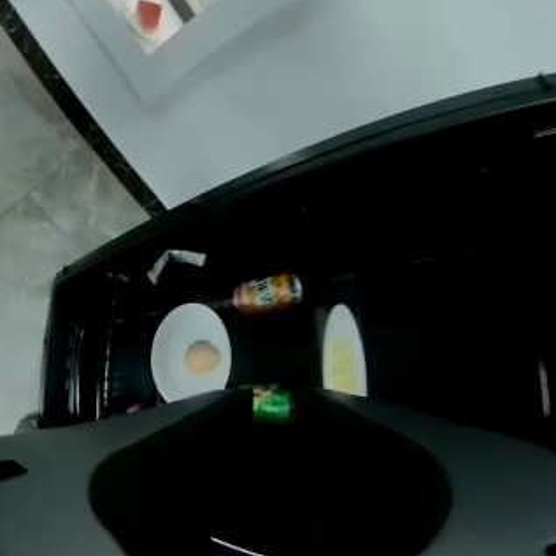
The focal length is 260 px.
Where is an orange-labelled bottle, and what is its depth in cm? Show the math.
Pixel: (265, 292)
Edges: (233, 299), (300, 288)
Size in the image = sqrt((300 - 233)^2 + (299 - 288)^2) = 68 px
True size: about 12.4 cm
Distance from the camera = focal length * true size / size in the image = 260 * 12.4 / 68 = 47.4 cm
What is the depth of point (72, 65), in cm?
52.6
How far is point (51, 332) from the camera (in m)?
0.490
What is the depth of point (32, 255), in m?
0.518
